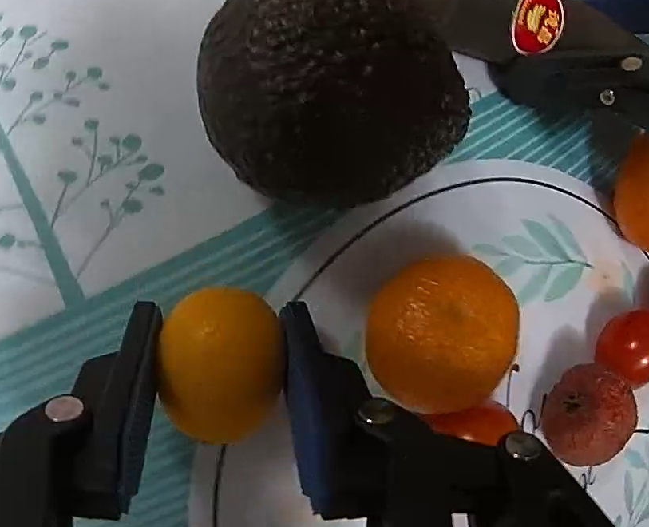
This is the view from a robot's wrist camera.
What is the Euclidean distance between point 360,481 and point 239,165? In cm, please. 7.0 centimeters
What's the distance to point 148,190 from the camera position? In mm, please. 131 millimeters
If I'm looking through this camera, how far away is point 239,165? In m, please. 0.106 meters
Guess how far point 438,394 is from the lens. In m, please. 0.109 meters
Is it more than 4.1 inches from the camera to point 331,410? no
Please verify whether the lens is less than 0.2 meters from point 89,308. yes
